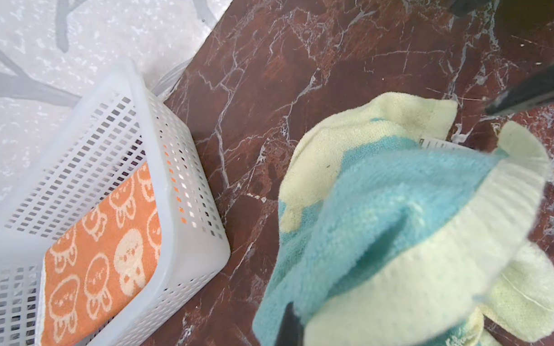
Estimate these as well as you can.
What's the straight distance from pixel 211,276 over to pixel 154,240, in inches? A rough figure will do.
Best guess: 3 in.
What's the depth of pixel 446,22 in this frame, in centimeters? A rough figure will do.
24 cm or so.
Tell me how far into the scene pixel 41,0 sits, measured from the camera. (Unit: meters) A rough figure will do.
Roughly 0.38 m from the viewpoint.
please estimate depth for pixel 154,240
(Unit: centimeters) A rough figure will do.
35 cm from the camera.
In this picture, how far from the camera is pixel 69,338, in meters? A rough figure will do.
Its depth is about 0.40 m.
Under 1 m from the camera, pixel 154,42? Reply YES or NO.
YES.
